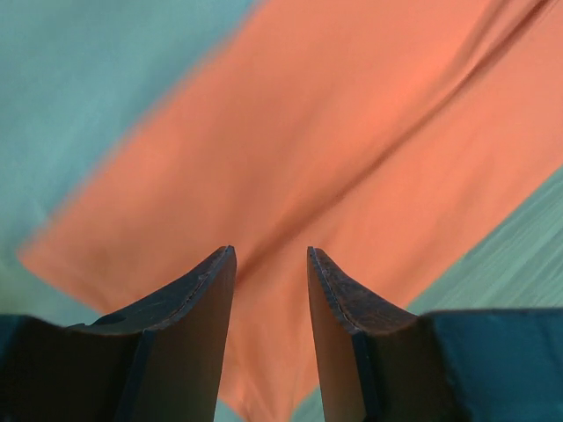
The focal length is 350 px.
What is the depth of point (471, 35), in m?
0.206
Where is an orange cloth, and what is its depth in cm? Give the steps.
Pixel: (372, 132)
Edge pixels: (216, 55), (436, 277)
Size in the image = sqrt((436 - 216)**2 + (277 - 55)**2) = 313 px
Actual size ~ 20.1 cm
Distance = focal length * actual size / size in the image = 350 * 20.1 / 313 = 22.5 cm
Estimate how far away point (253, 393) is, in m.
0.234
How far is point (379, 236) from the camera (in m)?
0.225
